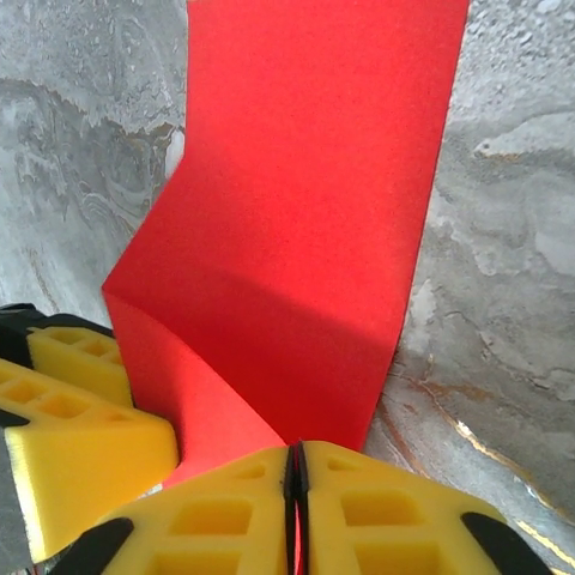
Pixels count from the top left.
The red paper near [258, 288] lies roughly 5.5 centimeters from the fingertips.
